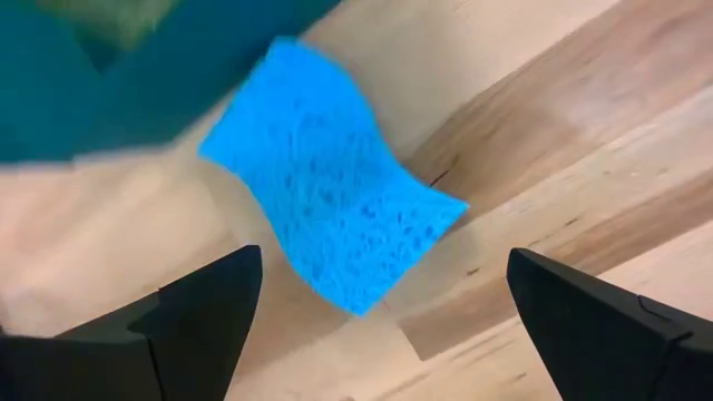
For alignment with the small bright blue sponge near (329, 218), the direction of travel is left.
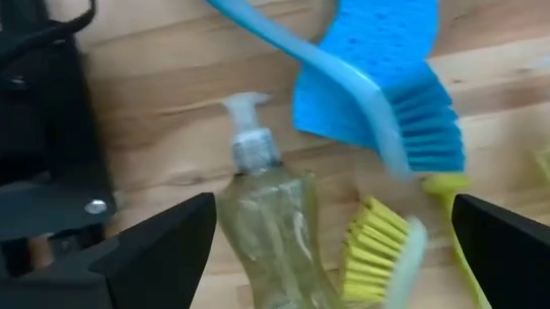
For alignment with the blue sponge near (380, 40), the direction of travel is right.
